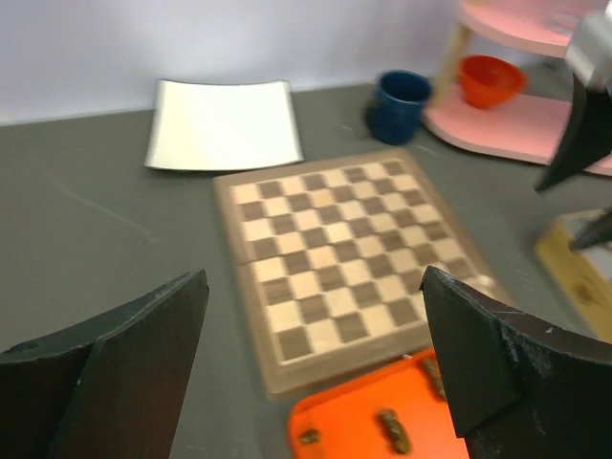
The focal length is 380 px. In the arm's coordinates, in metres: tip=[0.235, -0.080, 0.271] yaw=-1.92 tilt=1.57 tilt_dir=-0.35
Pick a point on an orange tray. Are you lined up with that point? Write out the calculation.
Orange tray: at (342, 411)
Where the gripper would land if it went straight down: (292, 415)
Gap right in the image ≈ 0.049 m
Gap up in the image ≈ 0.014 m
Image right, in the arm's axes = (cos(yaw), sin(yaw)) = (cos(-1.92), sin(-1.92)) = (-0.342, -0.940)
Image up, in the arm's axes = (-sin(yaw), cos(yaw)) = (0.940, -0.342)
Move = gap right * image right + gap up * image up = 0.049 * (-0.342, -0.940) + 0.014 * (0.940, -0.342) = (-0.004, -0.051) m
Goal = tip + move = (0.235, -0.080) + (-0.004, -0.051) = (0.231, -0.131) m
Distance to move = sqrt((-0.004)^2 + (-0.051)^2) = 0.051 m
Lined up (within 0.02 m)? 0.051 >= 0.02, so no
